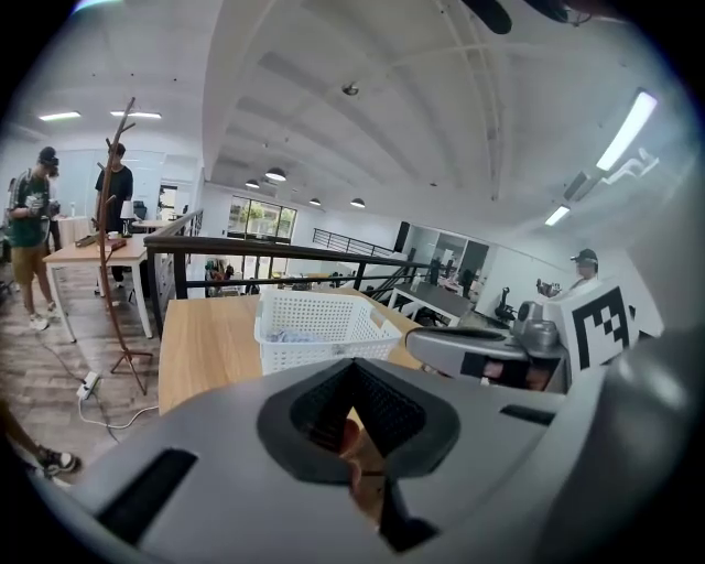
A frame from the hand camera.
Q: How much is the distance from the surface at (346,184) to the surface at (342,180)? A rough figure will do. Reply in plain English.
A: distance from the surface at (346,184) to the surface at (342,180) is roughly 0.5 m
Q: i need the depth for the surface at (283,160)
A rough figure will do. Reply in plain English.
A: The camera depth at the surface at (283,160) is 4.6 m.
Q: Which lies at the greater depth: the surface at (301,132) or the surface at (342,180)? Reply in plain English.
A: Between the surface at (301,132) and the surface at (342,180), the more distant from the lens is the surface at (342,180).
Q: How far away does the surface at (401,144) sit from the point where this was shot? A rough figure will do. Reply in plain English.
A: The distance between the lens and the surface at (401,144) is 3.3 m.
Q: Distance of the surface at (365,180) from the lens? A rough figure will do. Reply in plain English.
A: From the viewpoint of this photo, the surface at (365,180) is 5.9 m away.
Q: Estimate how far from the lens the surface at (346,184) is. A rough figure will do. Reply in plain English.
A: Seen from the camera, the surface at (346,184) lies at a depth of 6.5 m.
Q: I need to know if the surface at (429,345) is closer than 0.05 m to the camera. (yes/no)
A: No
